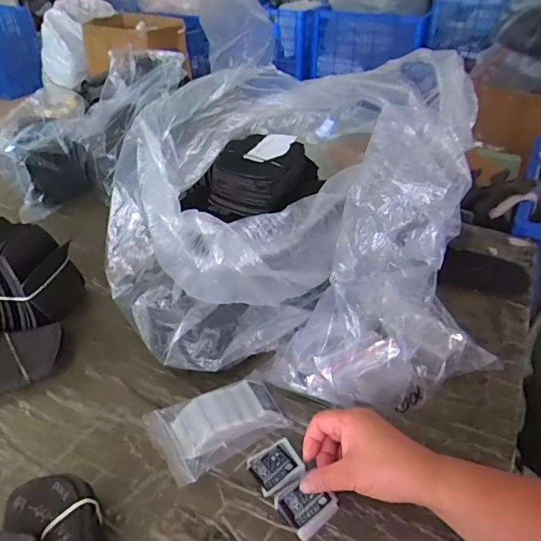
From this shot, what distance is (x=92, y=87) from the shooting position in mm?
1297

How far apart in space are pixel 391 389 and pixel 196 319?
23.8cm

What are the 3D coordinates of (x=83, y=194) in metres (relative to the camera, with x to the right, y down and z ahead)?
(-0.381, -0.155, 0.899)

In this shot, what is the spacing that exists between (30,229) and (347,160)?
0.556m

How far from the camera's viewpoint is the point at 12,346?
55.8cm

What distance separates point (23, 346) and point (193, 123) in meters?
0.360

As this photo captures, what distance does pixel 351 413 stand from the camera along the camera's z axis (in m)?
0.408

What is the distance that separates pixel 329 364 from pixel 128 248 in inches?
12.06

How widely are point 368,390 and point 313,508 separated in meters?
0.136

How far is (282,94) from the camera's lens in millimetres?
550

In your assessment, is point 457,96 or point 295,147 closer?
point 457,96

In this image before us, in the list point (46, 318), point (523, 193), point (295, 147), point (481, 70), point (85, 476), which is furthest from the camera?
point (481, 70)

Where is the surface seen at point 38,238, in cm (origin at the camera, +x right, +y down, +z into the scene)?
(-30.9, -4.3, 58.6)

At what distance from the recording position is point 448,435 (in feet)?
1.557

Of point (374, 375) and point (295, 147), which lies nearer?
point (374, 375)

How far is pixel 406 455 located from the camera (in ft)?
1.212

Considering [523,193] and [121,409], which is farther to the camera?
[523,193]

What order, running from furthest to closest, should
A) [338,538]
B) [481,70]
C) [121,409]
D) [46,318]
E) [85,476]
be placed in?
[481,70] → [46,318] → [121,409] → [85,476] → [338,538]

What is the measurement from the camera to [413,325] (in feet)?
1.709

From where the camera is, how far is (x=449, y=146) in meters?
0.545

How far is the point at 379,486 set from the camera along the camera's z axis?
371 millimetres

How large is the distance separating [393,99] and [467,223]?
309 millimetres

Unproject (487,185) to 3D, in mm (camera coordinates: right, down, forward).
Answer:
(481, -189, 977)
